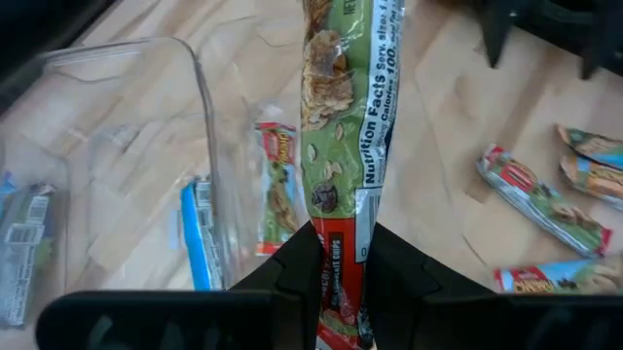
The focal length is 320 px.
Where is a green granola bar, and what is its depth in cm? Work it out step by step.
Position in the image: (346, 126)
Edges: (301, 173), (384, 175)
Size in the image = √((384 − 301)² + (175 − 173)²) = 83 px
True size ≈ 2.1 cm
Distance from the camera = focal length × true size ÷ size in the image = 320 × 2.1 ÷ 83 = 8.1 cm
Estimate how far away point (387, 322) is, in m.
0.07
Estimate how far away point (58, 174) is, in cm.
32.7
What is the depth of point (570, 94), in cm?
34.0
